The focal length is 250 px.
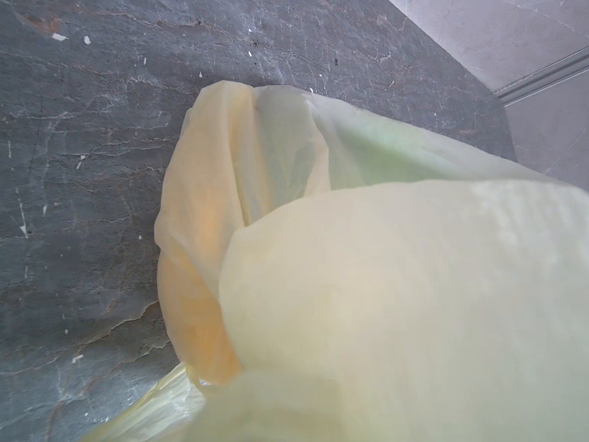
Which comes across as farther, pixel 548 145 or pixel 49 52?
pixel 548 145

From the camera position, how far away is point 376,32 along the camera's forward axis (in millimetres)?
358

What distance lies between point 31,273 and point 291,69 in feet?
0.824

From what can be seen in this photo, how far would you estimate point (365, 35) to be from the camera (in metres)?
0.340

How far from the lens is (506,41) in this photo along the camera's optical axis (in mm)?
534

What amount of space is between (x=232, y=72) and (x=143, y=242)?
0.494 feet

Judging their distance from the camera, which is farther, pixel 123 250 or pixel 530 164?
pixel 530 164

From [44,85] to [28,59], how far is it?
0.015 meters

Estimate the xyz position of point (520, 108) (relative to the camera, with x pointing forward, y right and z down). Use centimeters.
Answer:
(67.6, 58.3, -27.4)

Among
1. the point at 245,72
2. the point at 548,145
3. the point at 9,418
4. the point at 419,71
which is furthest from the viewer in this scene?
the point at 548,145

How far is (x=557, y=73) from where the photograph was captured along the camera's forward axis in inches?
24.05

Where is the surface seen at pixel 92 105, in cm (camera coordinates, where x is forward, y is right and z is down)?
(14.3, -12.7, -6.8)

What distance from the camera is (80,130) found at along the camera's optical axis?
13.8 cm

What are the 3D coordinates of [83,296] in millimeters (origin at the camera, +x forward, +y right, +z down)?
(128, -117, 39)

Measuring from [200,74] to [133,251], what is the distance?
0.136m

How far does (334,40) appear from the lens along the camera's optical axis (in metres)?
0.297

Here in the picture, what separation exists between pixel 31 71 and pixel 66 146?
0.044 m

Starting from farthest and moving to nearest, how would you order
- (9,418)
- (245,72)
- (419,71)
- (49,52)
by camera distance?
(419,71), (245,72), (49,52), (9,418)

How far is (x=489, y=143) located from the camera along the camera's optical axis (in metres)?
0.544

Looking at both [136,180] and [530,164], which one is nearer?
[136,180]

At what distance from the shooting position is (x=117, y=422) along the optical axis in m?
0.127

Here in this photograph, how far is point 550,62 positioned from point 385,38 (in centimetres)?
51.5

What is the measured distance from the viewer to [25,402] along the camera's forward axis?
0.364 ft
